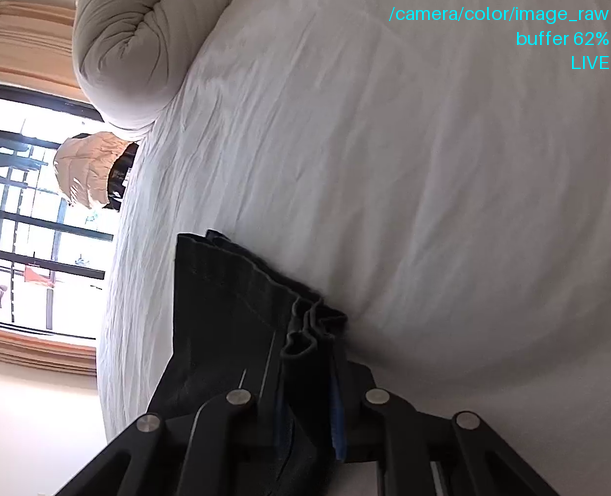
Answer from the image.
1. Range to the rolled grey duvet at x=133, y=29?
489 millimetres.
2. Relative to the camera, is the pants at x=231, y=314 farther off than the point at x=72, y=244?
No.
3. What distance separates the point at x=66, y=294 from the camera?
2200 millimetres.
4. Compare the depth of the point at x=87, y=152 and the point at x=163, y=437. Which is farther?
The point at x=87, y=152.
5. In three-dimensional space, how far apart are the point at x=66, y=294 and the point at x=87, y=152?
1533 millimetres.
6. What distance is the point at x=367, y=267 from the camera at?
134 millimetres.
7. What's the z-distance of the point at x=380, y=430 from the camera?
67 millimetres.
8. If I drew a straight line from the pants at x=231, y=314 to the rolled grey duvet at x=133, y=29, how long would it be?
737 millimetres.
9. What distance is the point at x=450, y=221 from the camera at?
108 millimetres.
